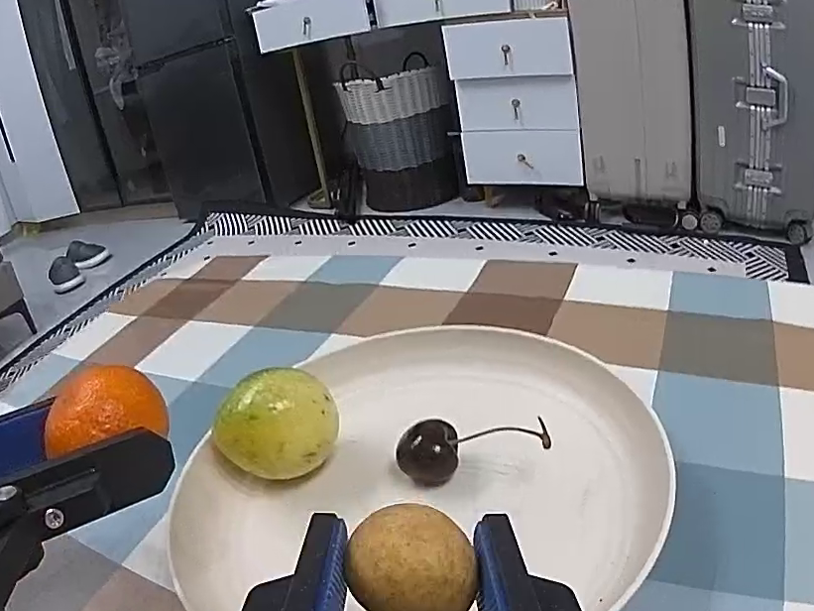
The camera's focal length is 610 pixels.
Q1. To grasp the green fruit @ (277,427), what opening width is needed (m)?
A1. 0.049 meters.

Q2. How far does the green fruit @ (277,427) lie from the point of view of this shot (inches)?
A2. 9.5 inches.

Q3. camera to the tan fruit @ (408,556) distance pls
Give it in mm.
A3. 107 millimeters.

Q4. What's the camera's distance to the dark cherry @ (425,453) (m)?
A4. 0.243 meters.

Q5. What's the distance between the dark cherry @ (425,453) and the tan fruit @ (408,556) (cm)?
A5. 13.7 centimeters.

